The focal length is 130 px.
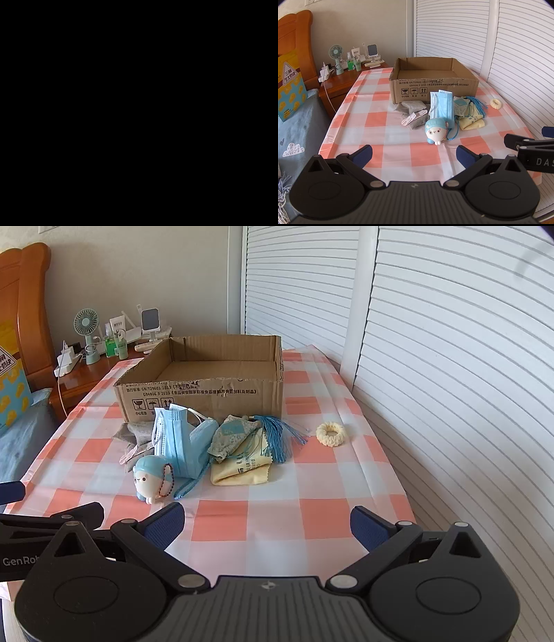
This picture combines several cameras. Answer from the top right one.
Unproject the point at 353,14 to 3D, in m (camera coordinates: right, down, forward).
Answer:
(-0.462, -0.778, 0.664)

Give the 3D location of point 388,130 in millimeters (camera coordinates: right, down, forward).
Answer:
(-62, 33, 301)

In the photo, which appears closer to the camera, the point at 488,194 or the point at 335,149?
the point at 488,194

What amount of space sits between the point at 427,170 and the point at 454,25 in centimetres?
77.3

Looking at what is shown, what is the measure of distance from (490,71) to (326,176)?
65.1 centimetres

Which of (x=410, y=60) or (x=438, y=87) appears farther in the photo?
(x=410, y=60)

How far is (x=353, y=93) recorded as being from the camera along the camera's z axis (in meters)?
0.420

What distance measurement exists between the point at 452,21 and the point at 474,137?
70.0cm

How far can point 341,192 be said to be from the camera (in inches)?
1.84

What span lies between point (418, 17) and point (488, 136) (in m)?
1.051

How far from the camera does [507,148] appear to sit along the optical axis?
237mm

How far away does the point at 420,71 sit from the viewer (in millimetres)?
535

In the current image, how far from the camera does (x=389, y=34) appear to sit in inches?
36.34

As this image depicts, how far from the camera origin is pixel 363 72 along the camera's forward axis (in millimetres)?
586

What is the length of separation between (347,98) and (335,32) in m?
0.732

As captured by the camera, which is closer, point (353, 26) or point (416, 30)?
point (353, 26)

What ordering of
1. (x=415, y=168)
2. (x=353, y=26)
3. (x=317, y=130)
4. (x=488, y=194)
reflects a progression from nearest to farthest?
(x=488, y=194) < (x=415, y=168) < (x=317, y=130) < (x=353, y=26)

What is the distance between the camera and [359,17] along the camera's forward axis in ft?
2.334

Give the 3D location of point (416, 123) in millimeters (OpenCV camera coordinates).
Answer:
(6, 19, 299)

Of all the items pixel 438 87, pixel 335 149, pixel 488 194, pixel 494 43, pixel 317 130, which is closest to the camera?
pixel 488 194

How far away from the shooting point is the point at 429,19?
75.0 centimetres

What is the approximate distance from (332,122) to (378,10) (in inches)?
37.81

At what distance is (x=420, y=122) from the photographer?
303mm
